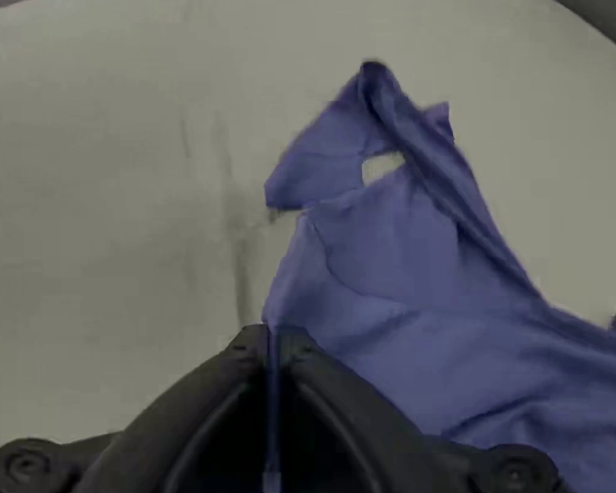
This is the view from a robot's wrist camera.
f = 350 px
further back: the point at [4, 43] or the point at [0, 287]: The point at [4, 43]
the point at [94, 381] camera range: 19.5 cm
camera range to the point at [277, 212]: 27.7 cm
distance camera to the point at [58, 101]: 33.7 cm
